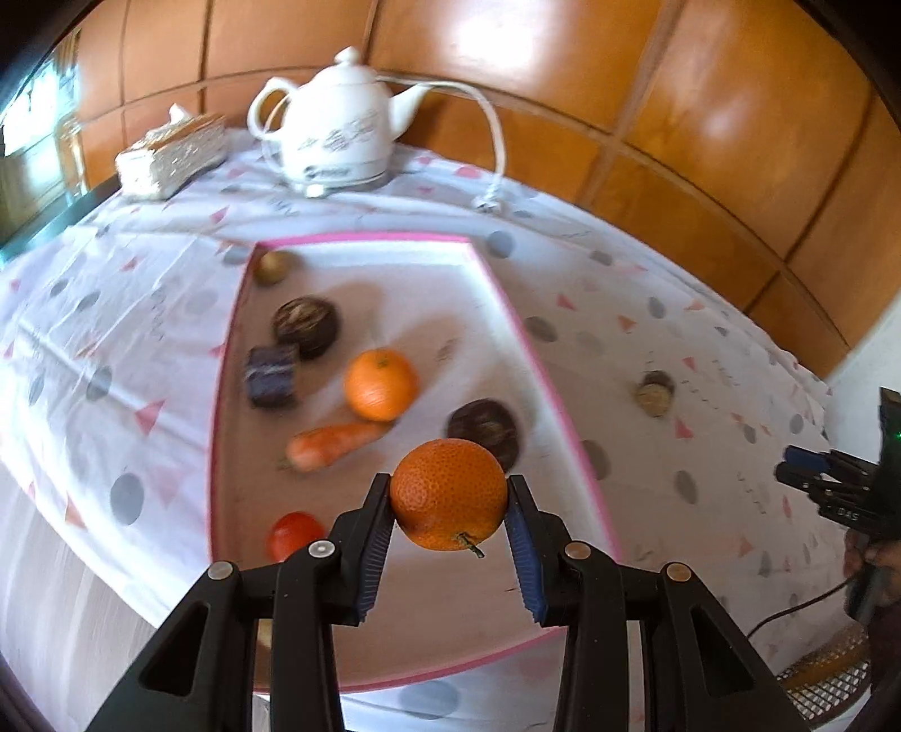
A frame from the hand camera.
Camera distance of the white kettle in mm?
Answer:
That's 292 mm.
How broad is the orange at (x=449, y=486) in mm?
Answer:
Approximately 36 mm.
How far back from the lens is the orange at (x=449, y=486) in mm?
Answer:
Estimated at 97 mm.
